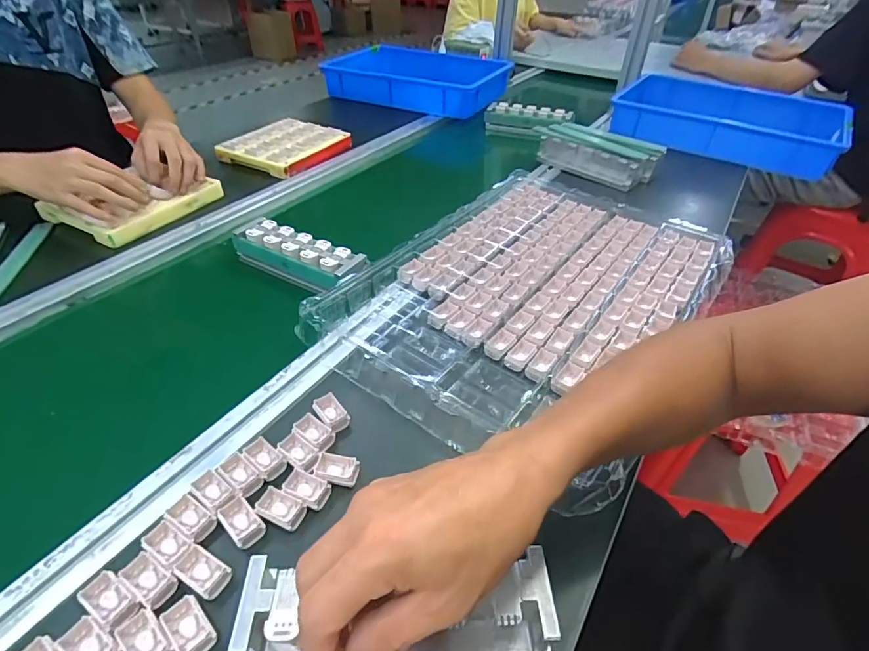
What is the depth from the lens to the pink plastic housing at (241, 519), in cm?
34.7
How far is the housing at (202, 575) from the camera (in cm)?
32.0
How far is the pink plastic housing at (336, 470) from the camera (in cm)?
38.1
